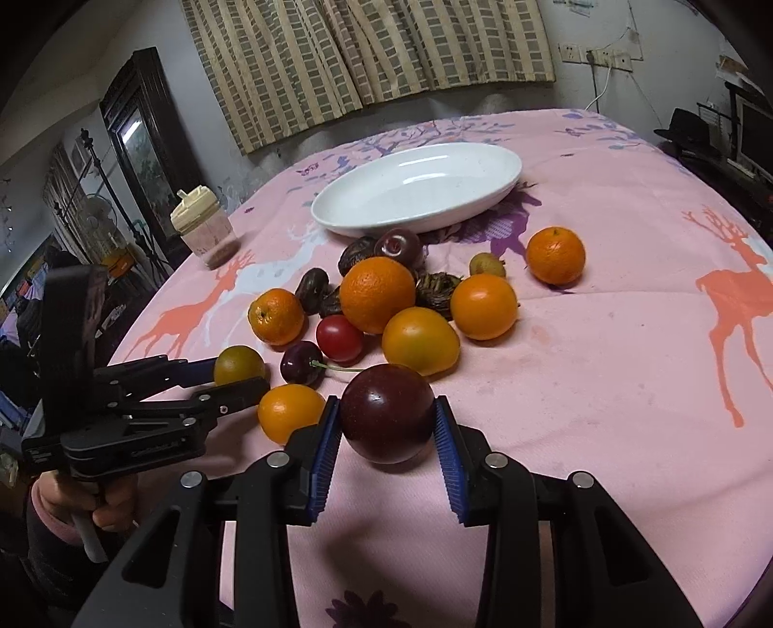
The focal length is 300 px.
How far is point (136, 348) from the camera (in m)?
0.32
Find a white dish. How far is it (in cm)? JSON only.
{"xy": [428, 188], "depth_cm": 34.3}
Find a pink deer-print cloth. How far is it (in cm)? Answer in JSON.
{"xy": [637, 376], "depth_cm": 11.7}
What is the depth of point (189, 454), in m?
0.11
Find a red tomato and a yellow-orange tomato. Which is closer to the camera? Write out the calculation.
Red tomato: at (339, 338), depth ≈ 17.8 cm
Yellow-orange tomato: at (484, 304), depth ≈ 15.3 cm
Comparison: 15.3 < 17.8
Closer: yellow-orange tomato
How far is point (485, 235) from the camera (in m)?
0.25
